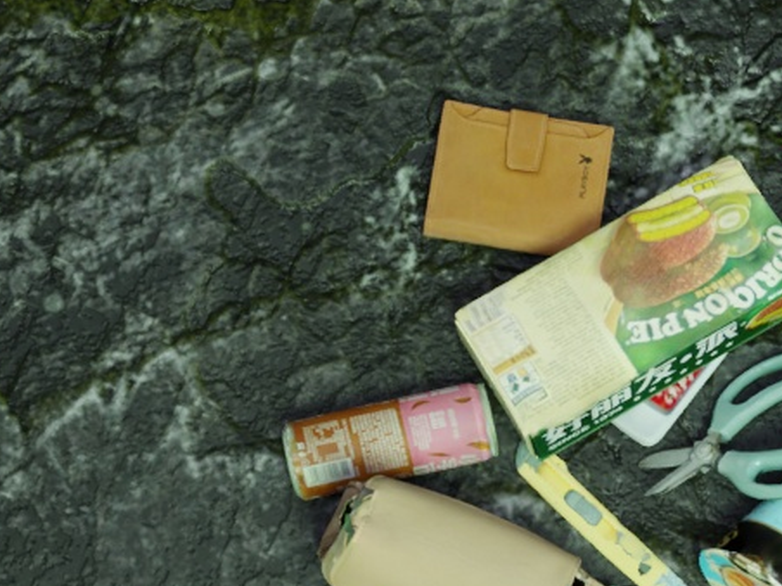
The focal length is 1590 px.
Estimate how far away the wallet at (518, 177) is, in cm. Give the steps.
Edges: (432, 167), (606, 195)
True size ≈ 13.2 cm
Size in pixels = √((606 − 432)² + (195 − 167)²) = 176 px
Depth = focal length × true size ÷ size in pixels = 1590 × 13.2 ÷ 176 = 119.2 cm
